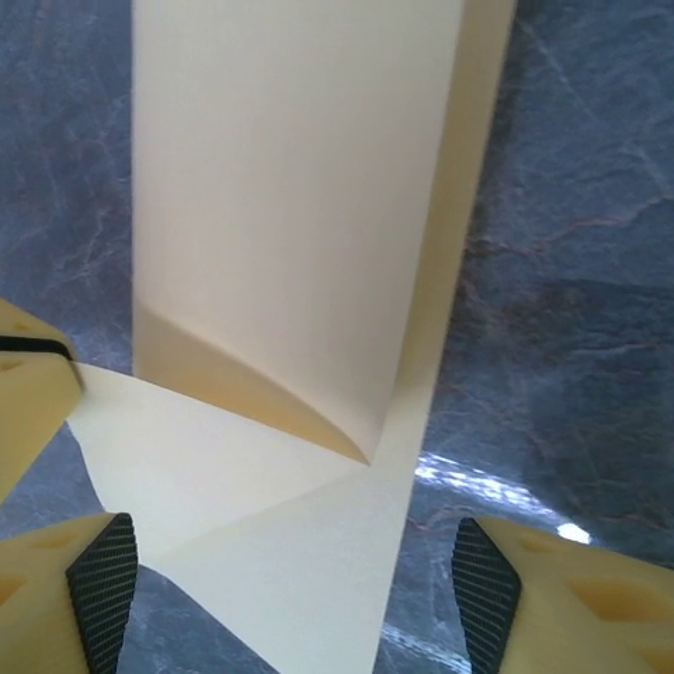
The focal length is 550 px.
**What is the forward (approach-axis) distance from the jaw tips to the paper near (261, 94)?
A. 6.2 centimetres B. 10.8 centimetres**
A

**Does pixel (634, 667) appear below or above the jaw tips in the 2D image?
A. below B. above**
A

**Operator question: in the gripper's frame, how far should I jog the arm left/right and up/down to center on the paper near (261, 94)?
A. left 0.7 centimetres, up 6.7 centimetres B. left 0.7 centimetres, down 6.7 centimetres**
A

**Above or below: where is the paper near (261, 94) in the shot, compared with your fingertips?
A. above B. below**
A

